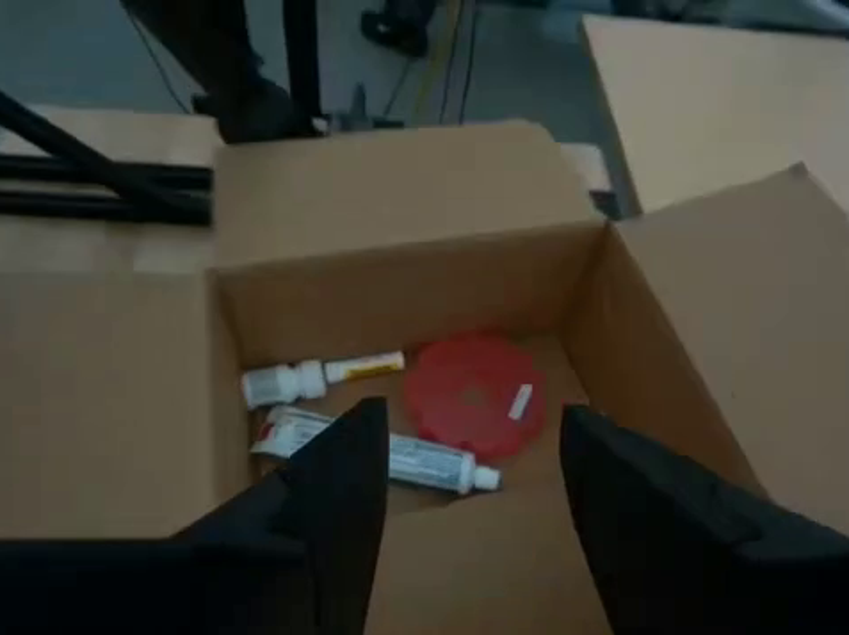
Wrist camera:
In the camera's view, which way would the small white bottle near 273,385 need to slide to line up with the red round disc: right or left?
right
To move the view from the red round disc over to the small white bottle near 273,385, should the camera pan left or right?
left
